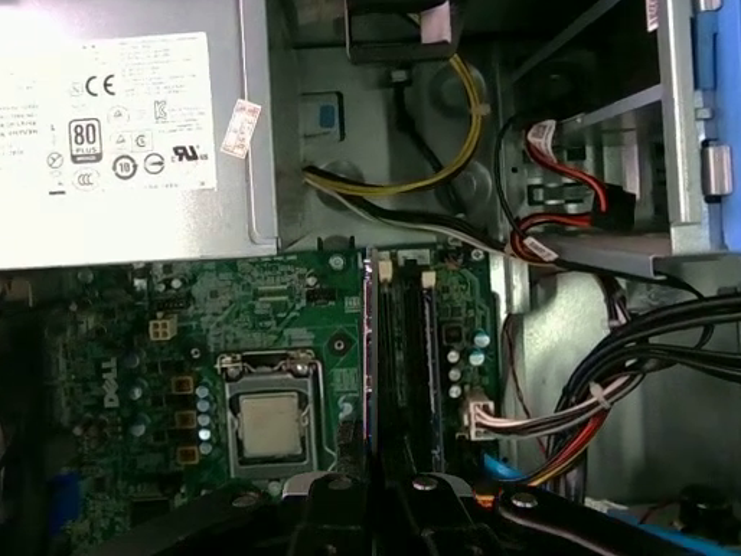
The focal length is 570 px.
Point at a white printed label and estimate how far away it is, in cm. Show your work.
Pixel: (237, 144)
Opposite edges: (232, 154), (250, 102)
Size in pixels = sqrt((250 - 232)**2 + (154 - 102)**2) = 55 px
Actual size ~ 1.5 cm
Depth = focal length * actual size / size in pixels = 570 * 1.5 / 55 = 15.5 cm
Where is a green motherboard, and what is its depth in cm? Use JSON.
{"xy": [201, 375], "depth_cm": 29.6}
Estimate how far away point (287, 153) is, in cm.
19.7
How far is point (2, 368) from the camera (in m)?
0.229
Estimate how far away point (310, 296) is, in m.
0.295
